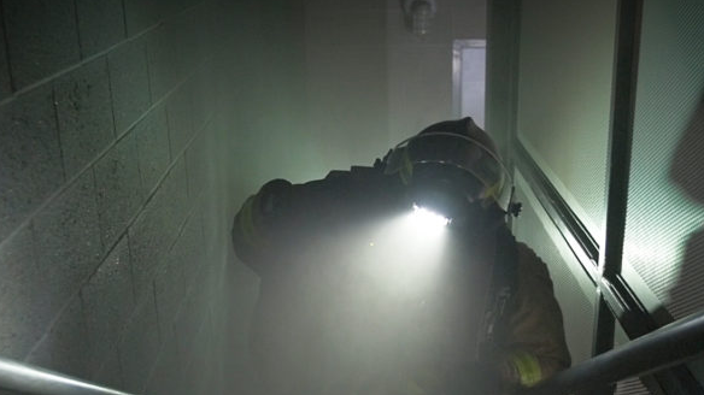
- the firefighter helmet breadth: 0.9 feet
